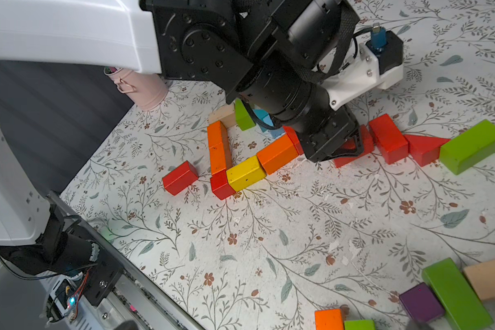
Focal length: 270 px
To pick up the purple cube at pixel [421, 301], how wide is it across? Measure in centimeters. Format: JSON
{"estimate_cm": 3.2}
